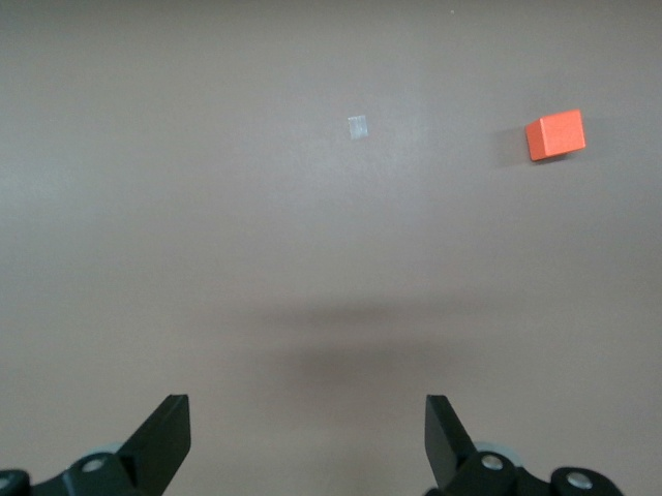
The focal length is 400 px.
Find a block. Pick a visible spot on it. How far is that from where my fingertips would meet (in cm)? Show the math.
Where the fingertips would meet: at (309, 403), depth ≈ 16.4 cm
Block: at (554, 134), depth ≈ 50.1 cm
Forward = object depth - fingertip depth = 50.1 - 16.4 = 33.7 cm
Right of the fingertips ≈ 28.8 cm
Down from the fingertips ≈ -21.1 cm
Distance = √(forward² + right² + down²) = √(33.7² + 28.8² + (-21.1)²) = 49.1 cm
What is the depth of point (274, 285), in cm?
59.2
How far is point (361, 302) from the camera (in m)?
0.584
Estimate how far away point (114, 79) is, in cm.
58.2
